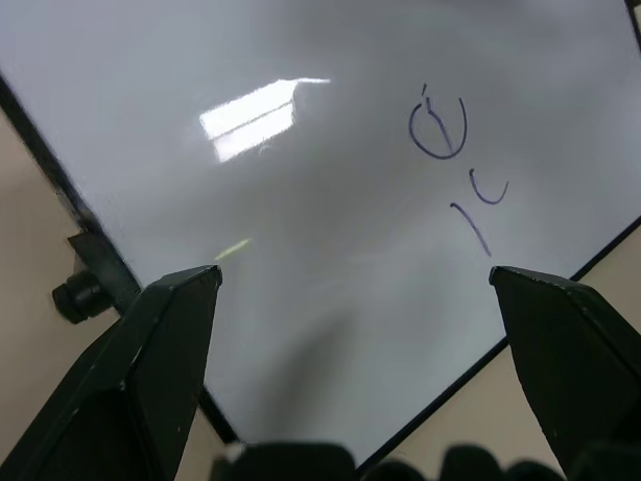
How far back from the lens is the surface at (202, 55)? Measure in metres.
0.133 metres
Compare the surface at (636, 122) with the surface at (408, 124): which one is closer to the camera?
the surface at (408, 124)
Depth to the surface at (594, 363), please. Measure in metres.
0.067 metres
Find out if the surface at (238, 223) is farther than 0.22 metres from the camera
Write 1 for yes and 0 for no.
0
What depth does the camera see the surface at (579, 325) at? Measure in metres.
0.070 metres
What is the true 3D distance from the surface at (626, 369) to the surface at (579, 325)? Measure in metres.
0.011 metres
